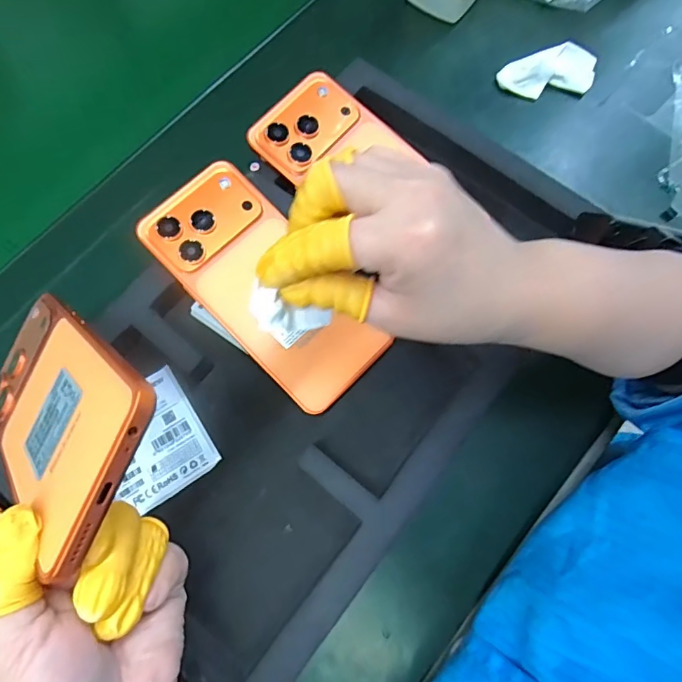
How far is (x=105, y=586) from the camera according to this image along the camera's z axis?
0.176 meters

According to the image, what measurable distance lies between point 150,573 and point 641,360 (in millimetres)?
242

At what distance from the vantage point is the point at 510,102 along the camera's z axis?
0.371 meters

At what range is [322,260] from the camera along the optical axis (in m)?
0.179

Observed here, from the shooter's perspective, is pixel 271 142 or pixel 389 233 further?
pixel 271 142

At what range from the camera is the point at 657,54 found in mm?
373

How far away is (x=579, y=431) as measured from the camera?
11.84 inches

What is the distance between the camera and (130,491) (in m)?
0.281

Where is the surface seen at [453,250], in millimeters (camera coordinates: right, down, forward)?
(42, -34, 174)

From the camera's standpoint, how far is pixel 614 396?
0.289 metres

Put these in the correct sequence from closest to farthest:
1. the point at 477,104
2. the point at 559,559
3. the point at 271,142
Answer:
the point at 559,559 < the point at 271,142 < the point at 477,104

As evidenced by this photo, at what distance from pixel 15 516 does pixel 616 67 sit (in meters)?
0.476

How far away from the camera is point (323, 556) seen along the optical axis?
0.272 m

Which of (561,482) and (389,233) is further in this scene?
(561,482)

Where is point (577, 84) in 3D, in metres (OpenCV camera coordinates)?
(0.184, -0.199, 0.366)

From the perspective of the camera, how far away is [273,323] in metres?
0.202

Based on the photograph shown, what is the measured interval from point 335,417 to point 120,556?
0.145 meters

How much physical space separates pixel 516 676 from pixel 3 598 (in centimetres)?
20.9

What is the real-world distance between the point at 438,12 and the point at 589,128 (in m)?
0.155

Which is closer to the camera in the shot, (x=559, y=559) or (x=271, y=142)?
(x=559, y=559)

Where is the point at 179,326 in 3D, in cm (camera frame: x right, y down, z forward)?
(-10.5, -0.9, 30.7)

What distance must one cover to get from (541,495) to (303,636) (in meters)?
0.163

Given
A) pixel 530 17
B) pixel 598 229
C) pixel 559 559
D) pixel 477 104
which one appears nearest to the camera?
pixel 559 559
